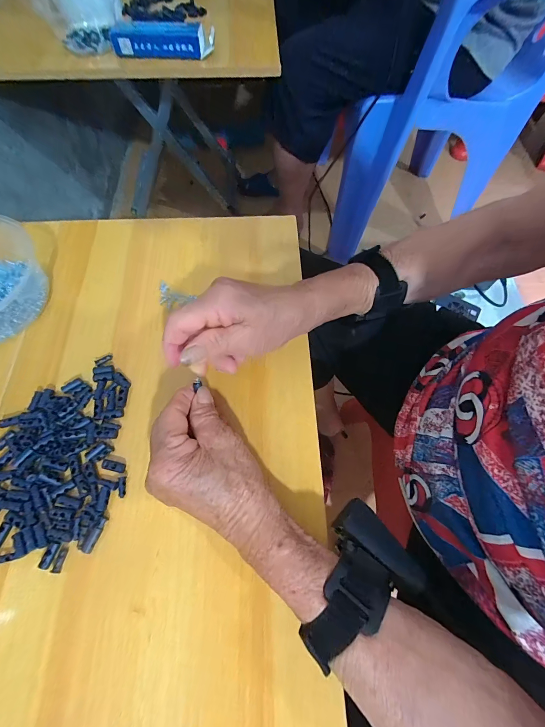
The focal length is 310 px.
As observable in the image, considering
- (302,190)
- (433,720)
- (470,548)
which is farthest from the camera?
(302,190)

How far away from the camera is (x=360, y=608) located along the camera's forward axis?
7.12 inches

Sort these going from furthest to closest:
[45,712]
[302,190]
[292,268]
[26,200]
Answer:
[302,190]
[26,200]
[292,268]
[45,712]

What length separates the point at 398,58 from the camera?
583 millimetres

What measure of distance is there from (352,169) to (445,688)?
903mm

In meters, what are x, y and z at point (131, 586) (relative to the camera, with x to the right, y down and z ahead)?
(-0.106, 0.168, 0.232)

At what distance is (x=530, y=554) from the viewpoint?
0.636ft

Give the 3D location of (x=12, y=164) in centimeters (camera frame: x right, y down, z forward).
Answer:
(-52.9, -40.5, 62.5)

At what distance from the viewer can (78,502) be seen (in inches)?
9.77

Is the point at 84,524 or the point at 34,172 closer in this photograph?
the point at 84,524

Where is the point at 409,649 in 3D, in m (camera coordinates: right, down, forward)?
(0.077, 0.161, 0.173)

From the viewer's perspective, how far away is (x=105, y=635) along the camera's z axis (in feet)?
0.720

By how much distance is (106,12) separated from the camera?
20.50 inches

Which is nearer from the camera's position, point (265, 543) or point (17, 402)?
point (265, 543)

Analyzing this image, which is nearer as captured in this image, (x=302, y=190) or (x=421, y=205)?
(x=302, y=190)

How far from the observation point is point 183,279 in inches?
13.50

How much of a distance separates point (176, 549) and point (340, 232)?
927 millimetres

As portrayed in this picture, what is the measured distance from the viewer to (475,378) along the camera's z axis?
26.0 cm

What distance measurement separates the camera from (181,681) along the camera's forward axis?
20.9 centimetres

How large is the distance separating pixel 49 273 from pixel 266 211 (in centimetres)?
93.6

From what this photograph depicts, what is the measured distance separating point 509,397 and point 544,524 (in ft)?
0.275

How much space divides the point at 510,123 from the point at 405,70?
33.3 centimetres

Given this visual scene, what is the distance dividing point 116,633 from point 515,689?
25.4cm
